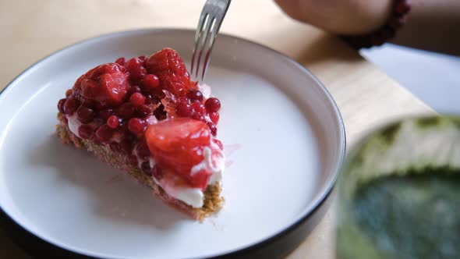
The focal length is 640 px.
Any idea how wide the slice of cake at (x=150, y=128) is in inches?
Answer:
2.4 inches
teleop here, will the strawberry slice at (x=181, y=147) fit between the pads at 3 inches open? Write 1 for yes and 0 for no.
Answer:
1
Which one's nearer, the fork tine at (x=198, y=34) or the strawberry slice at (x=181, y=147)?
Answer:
The strawberry slice
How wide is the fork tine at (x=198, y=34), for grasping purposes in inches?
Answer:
0.1 inches
